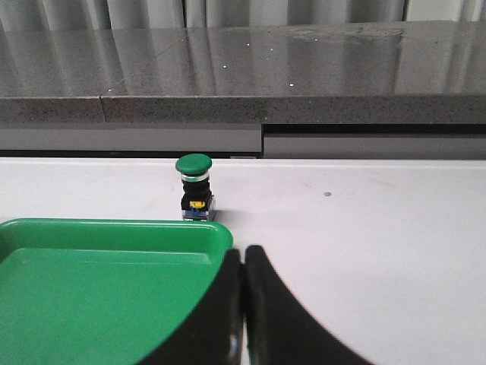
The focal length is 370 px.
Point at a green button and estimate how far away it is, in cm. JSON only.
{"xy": [194, 163], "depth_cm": 38.4}
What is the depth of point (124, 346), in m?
0.288
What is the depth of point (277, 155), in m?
0.558
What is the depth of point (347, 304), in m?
0.317
